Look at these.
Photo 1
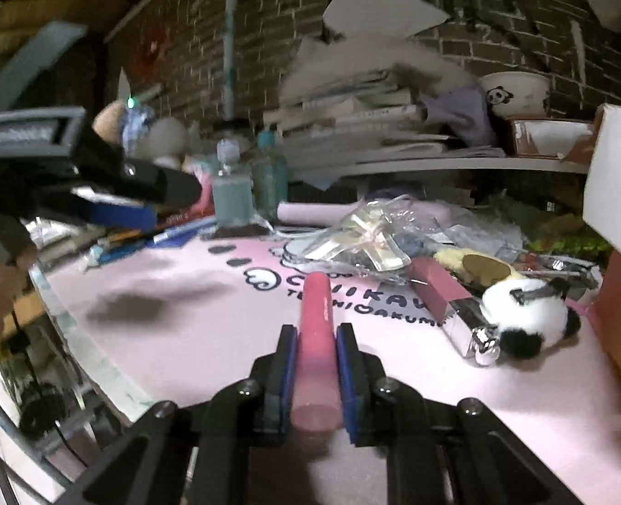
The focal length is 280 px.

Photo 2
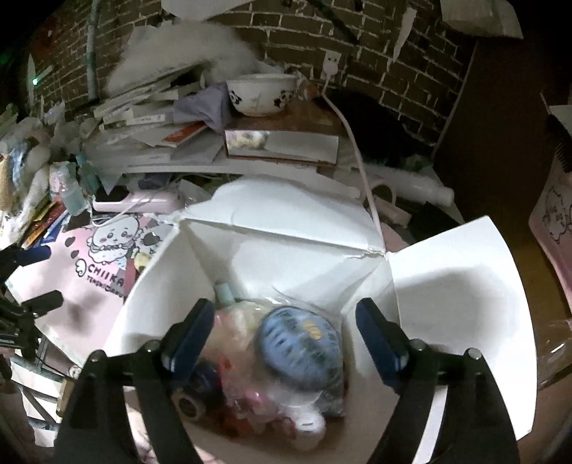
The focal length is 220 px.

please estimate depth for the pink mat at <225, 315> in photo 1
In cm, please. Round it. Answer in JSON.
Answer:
{"answer_cm": 16}
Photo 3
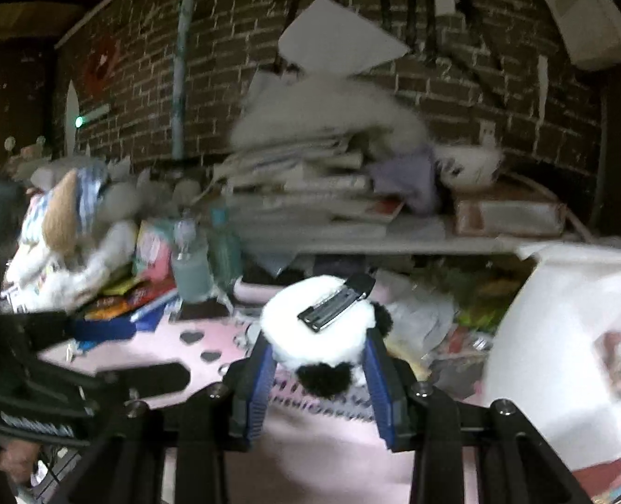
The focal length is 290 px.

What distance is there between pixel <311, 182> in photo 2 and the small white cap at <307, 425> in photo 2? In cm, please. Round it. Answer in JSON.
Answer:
{"answer_cm": 25}
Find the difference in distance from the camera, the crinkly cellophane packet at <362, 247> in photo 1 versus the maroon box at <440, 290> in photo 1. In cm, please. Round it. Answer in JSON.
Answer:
{"answer_cm": 4}
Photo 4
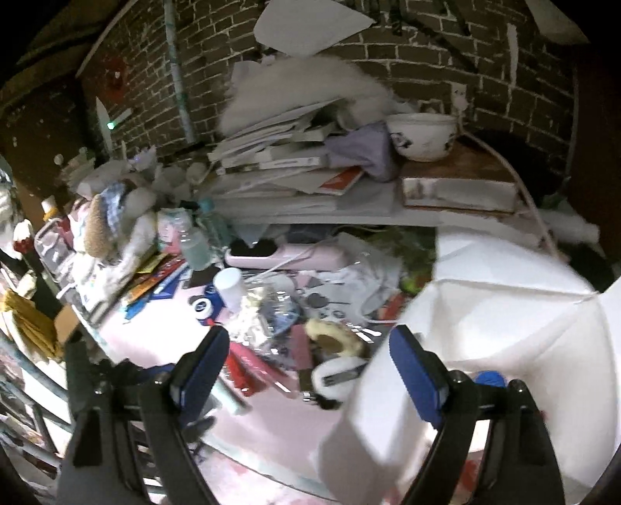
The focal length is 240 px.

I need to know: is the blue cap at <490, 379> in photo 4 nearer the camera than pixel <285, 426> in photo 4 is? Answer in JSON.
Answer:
{"answer": true}
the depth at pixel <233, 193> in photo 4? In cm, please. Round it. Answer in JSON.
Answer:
{"answer_cm": 39}
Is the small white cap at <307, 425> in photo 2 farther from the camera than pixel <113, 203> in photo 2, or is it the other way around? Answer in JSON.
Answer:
{"answer": "pixel <113, 203> in photo 2"}
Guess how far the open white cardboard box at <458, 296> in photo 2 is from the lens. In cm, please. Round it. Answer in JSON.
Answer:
{"answer_cm": 8}
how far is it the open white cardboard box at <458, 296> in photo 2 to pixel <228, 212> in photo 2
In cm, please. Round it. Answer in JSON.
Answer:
{"answer_cm": 15}
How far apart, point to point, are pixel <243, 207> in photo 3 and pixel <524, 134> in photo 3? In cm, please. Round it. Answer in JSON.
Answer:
{"answer_cm": 65}
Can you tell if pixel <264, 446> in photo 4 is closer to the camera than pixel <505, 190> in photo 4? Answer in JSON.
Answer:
{"answer": true}
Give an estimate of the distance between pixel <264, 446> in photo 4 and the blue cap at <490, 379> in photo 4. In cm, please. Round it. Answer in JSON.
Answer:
{"answer_cm": 21}
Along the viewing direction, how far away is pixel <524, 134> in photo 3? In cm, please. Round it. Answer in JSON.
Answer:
{"answer_cm": 49}
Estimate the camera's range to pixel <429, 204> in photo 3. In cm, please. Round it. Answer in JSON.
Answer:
{"answer_cm": 38}
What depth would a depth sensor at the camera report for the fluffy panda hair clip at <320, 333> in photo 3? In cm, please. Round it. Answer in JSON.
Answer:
{"answer_cm": 11}
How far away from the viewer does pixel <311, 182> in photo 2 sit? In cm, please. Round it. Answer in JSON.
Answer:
{"answer_cm": 26}
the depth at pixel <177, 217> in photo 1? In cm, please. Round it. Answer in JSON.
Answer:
{"answer_cm": 34}
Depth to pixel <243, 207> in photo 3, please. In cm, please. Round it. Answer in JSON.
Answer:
{"answer_cm": 41}
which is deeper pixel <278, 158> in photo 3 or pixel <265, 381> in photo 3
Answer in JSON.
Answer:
{"answer": "pixel <278, 158> in photo 3"}
